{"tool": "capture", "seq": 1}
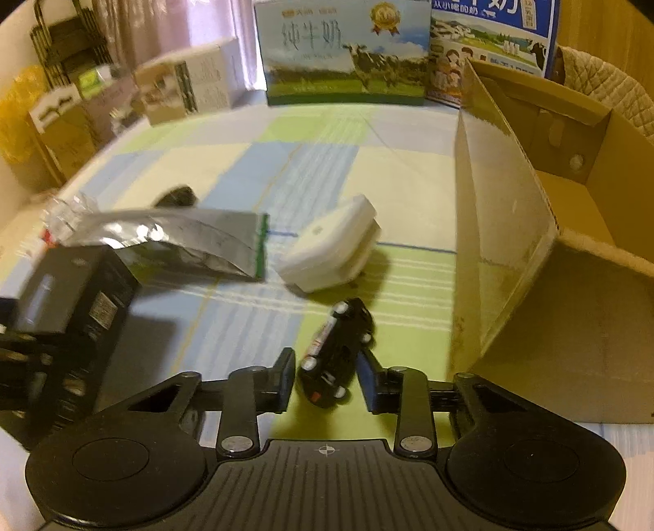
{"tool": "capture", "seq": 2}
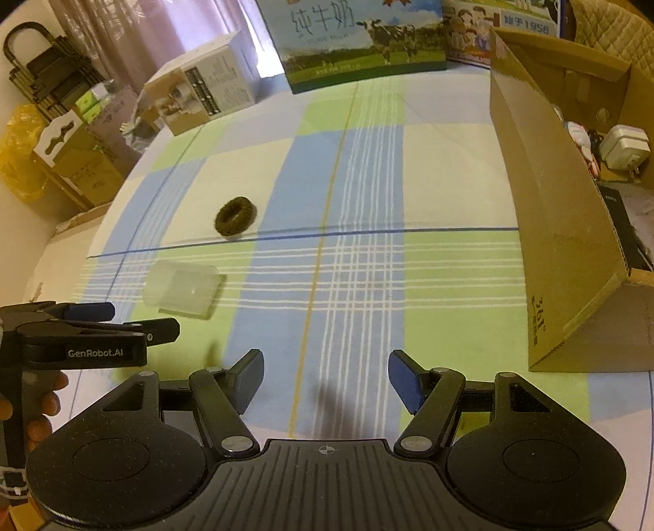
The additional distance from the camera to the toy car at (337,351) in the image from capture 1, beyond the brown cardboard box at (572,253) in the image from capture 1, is 10 centimetres.
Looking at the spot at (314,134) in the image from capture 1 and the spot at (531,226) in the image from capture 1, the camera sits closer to the spot at (531,226) in the image from capture 1.
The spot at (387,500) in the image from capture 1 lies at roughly 4 centimetres from the camera.
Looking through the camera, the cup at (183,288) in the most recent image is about 30 centimetres away.
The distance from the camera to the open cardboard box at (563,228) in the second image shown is 13 centimetres.
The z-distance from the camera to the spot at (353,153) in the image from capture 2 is 33 centimetres.
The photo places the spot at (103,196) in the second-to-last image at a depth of 33 centimetres.
